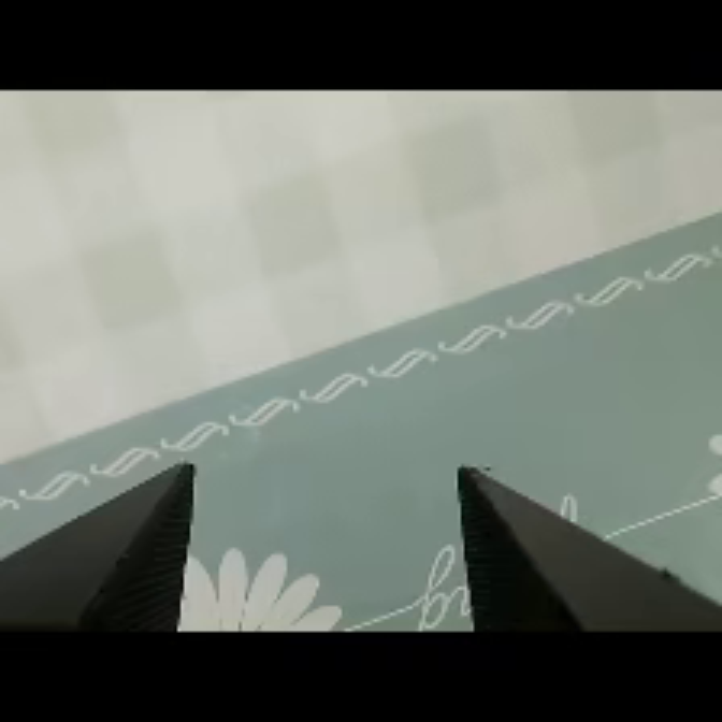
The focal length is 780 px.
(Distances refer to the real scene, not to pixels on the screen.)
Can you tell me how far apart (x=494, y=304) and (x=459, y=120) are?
86 mm

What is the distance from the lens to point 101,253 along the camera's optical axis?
0.352 metres

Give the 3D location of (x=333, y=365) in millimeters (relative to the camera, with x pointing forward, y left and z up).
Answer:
(367, 1, 4)

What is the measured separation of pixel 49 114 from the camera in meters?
0.341

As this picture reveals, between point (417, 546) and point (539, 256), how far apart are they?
15.2 cm

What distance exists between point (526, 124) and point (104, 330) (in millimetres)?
216

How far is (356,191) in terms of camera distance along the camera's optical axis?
356 millimetres

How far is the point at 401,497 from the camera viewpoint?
1.237ft

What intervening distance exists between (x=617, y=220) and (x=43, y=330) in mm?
272

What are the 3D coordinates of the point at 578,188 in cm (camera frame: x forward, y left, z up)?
(36.2, -11.3, 8.7)

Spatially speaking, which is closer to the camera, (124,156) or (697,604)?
(697,604)

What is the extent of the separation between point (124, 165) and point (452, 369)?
0.583ft

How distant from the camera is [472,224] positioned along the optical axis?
362 millimetres

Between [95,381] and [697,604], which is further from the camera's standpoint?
[95,381]

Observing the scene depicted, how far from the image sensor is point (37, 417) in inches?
14.18

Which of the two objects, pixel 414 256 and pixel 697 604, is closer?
pixel 697 604

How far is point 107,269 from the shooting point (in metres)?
0.353

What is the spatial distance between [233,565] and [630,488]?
199 mm

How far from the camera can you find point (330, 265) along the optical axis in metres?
0.360

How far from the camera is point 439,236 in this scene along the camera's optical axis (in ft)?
1.186

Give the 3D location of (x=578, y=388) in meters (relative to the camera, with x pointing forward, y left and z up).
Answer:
(0.377, -0.118, -0.007)
